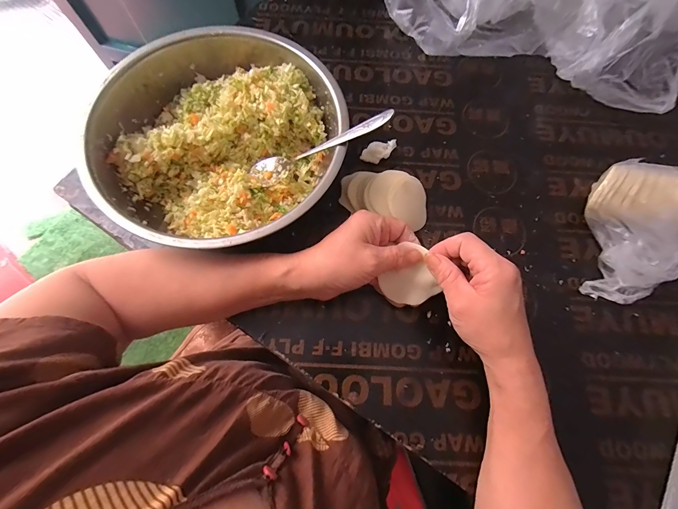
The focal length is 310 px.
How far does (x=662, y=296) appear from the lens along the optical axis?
34.1cm

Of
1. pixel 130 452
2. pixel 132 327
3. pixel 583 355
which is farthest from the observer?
pixel 583 355

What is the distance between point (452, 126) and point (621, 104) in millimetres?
234

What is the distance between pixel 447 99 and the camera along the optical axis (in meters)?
0.416

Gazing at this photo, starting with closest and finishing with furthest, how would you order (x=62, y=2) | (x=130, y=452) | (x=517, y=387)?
(x=130, y=452)
(x=517, y=387)
(x=62, y=2)

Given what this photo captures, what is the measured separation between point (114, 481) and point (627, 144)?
2.002ft

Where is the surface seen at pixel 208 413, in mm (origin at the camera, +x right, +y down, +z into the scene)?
(-93, 113, 217)

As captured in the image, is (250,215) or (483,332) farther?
(250,215)

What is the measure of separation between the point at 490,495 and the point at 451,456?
4.4 cm

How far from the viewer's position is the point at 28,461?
143 millimetres

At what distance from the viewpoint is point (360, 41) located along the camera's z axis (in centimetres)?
44.3

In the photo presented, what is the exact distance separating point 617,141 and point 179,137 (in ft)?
1.769

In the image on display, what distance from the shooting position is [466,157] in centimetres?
39.0

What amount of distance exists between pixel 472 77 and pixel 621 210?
25.2 centimetres

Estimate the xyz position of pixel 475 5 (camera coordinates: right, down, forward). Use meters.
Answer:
(0.134, -0.244, 0.300)

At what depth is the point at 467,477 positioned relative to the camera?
28.4 cm

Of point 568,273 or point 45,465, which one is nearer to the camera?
point 45,465

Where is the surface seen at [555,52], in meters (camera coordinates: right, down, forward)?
(0.285, -0.267, 0.403)

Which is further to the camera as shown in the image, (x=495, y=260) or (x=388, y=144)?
(x=388, y=144)

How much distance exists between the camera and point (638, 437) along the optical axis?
0.303 metres

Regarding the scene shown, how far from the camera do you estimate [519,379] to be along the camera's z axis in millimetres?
239

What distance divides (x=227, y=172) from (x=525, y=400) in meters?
0.351

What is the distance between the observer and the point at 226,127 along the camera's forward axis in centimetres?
33.0
